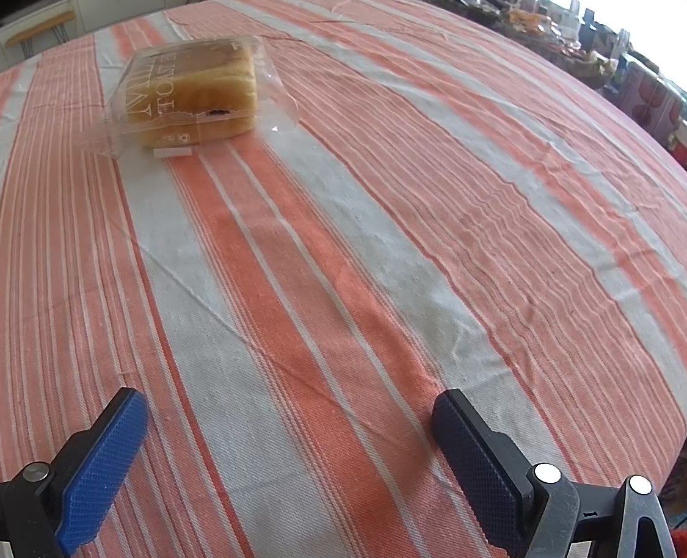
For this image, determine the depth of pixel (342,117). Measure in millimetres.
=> The depth is 222 millimetres.
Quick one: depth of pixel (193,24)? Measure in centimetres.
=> It's about 35.5 centimetres away.
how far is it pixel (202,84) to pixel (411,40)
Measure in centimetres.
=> Estimated: 28.6 centimetres.
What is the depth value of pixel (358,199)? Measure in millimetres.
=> That's 176 millimetres.
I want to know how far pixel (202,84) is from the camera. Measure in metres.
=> It's 0.157 metres away.
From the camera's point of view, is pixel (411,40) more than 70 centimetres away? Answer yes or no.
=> no
